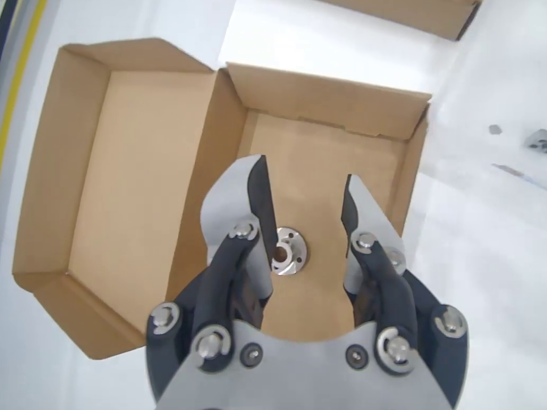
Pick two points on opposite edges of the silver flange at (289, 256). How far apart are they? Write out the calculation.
Physical span ≈ 5.4 cm
Opposite edges: (287, 275), (294, 229)
Apparent span = sqrt((294 - 287)^2 + (275 - 229)^2) = 47 px
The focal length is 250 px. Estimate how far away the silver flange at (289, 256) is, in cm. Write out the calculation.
Depth = focal length * physical span / apparent span = 250 * 5.4 / 47 = 28.7 cm
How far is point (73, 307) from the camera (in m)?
0.266
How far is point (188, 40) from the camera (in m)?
0.947
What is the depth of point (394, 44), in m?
0.286
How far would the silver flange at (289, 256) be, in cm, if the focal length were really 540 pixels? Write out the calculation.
Depth = focal length * physical span / apparent span = 540 * 5.4 / 47 = 62.0 cm
